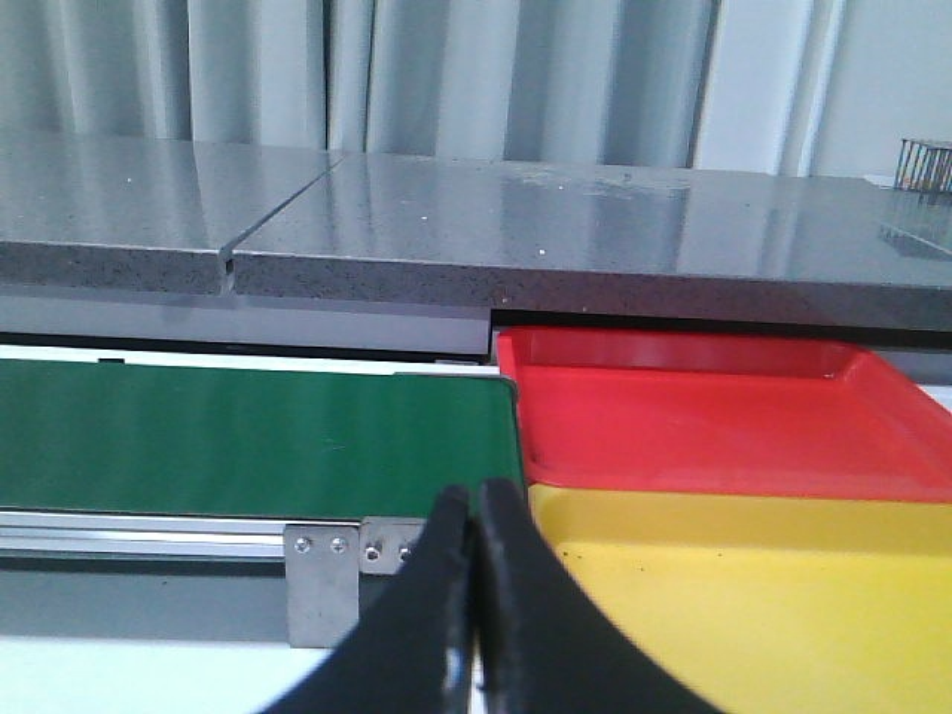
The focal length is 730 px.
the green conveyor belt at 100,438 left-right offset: Left 19 centimetres
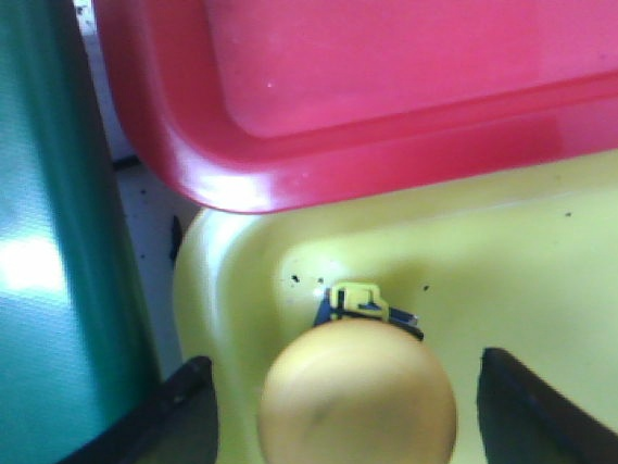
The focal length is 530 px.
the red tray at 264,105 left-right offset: Left 3 centimetres
